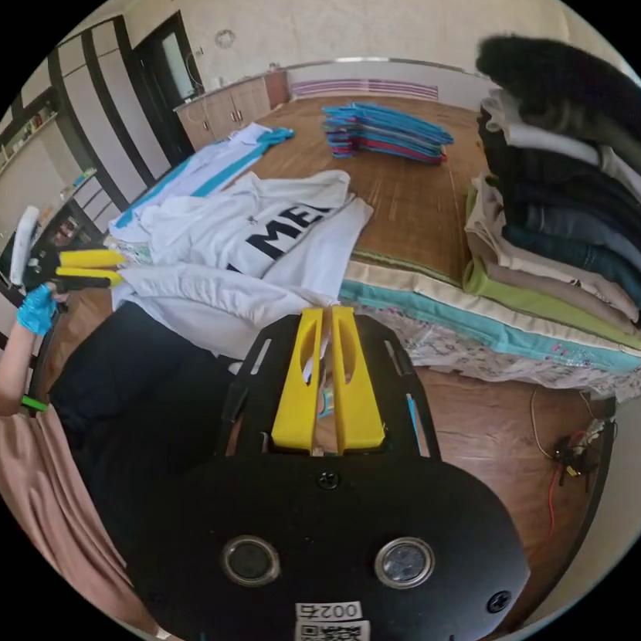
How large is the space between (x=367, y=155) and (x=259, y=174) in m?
0.41

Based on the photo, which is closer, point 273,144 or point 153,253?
point 153,253

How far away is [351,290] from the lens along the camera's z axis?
41.6 cm

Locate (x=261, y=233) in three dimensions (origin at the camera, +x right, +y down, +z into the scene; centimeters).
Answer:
(-13.8, -20.0, 46.6)

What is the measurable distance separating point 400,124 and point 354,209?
417mm

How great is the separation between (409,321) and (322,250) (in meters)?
0.24

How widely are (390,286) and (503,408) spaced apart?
40.01 inches

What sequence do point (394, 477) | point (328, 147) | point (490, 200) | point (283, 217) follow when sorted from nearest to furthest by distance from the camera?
point (394, 477) → point (490, 200) → point (283, 217) → point (328, 147)

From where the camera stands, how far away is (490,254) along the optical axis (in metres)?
0.31

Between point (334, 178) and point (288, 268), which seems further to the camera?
point (334, 178)

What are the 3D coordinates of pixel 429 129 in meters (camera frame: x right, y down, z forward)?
(0.332, -0.587, 0.453)

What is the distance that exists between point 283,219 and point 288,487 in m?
0.52

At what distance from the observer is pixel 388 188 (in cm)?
52.5

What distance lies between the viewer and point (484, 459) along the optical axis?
70.9 centimetres

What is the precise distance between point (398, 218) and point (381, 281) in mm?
194

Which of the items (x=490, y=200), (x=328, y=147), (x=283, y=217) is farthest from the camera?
(x=328, y=147)

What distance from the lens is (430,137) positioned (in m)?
0.46

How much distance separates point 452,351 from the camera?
0.49m

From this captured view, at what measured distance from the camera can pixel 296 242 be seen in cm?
42.9

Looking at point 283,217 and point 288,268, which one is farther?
point 283,217

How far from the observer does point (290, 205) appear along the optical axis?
1.657 ft

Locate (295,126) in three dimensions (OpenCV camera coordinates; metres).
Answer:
(-0.166, -1.178, 0.992)

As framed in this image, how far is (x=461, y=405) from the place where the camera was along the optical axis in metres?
0.85
